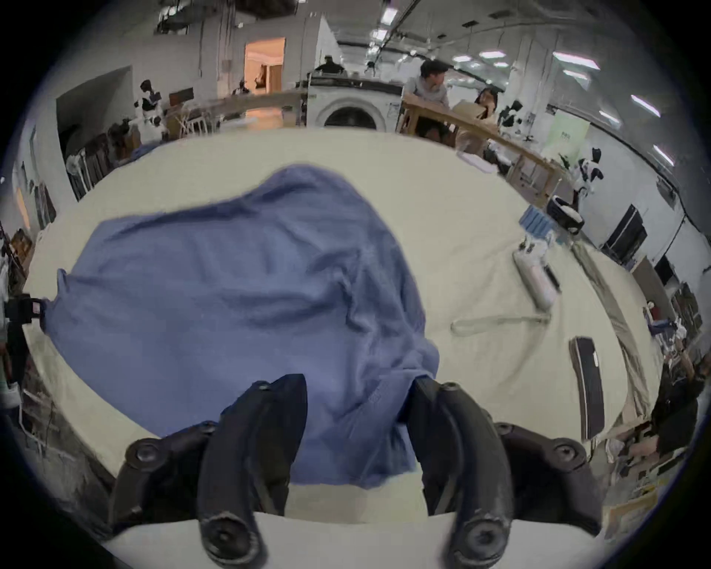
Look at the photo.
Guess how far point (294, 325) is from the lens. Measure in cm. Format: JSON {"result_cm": 15.3}
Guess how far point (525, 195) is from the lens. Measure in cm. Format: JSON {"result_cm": 268.5}
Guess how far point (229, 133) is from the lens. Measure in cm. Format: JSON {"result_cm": 68.0}
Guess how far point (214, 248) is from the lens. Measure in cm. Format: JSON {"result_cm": 22.6}
